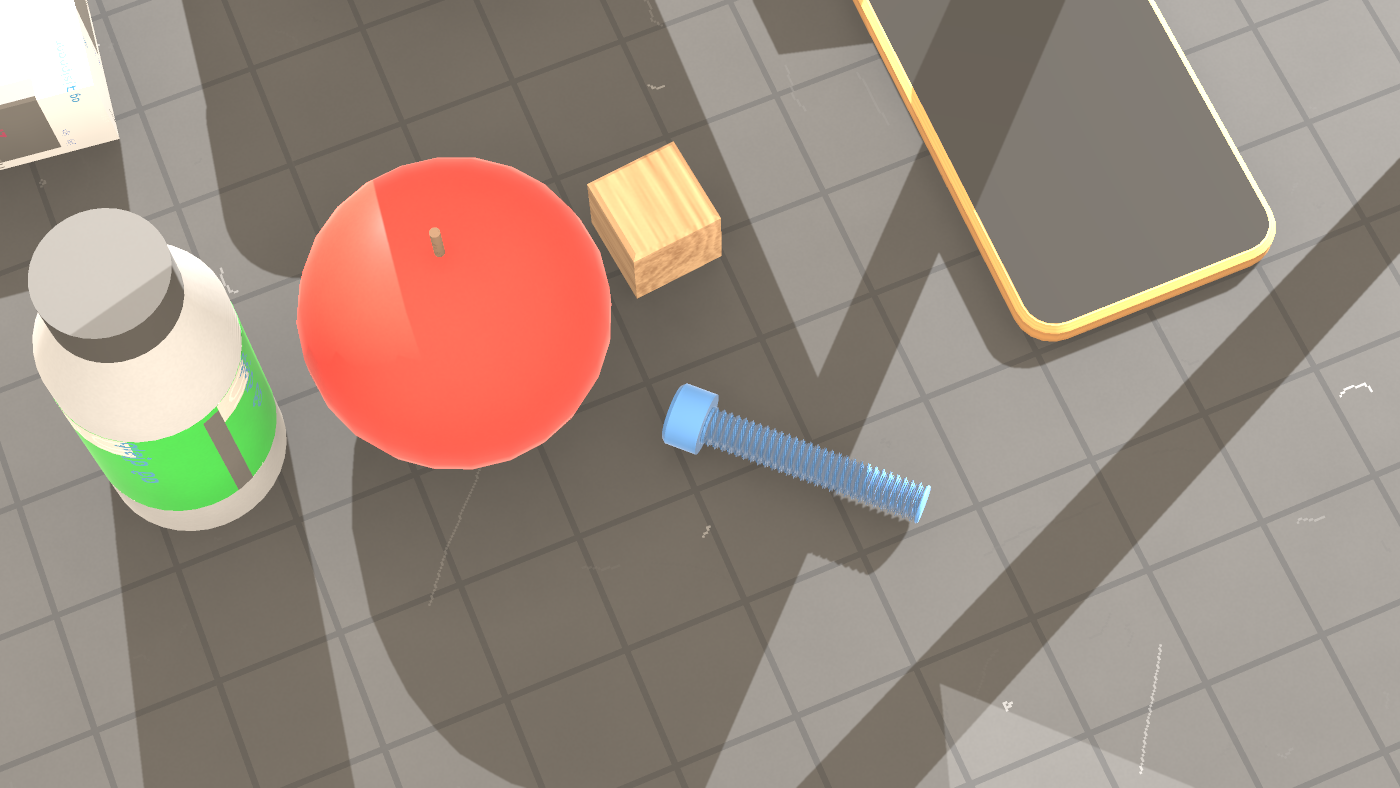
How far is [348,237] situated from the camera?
0.57m

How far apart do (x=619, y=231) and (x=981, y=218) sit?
0.301 ft

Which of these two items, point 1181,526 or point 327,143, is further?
point 327,143

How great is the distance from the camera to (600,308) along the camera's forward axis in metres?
0.58

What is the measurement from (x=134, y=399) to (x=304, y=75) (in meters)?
0.14

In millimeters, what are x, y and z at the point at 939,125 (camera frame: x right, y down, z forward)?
(61, -68, 643)

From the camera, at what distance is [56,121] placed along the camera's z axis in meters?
0.64

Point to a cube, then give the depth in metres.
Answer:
[655,219], 0.617 metres

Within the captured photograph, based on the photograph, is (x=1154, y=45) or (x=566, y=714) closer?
(x=566, y=714)

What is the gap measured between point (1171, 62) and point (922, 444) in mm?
121

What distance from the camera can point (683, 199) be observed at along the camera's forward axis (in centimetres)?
61.8

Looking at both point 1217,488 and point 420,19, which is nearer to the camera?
point 1217,488

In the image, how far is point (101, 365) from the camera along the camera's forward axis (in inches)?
21.10

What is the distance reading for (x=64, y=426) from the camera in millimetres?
625

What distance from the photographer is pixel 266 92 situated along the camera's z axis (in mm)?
659

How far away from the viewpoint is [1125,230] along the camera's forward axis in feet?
2.07

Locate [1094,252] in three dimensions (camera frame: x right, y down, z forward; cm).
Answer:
(9.8, -3.5, 62.9)

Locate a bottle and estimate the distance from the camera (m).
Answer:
(153, 371), 0.540 m

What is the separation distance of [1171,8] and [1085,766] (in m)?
0.20
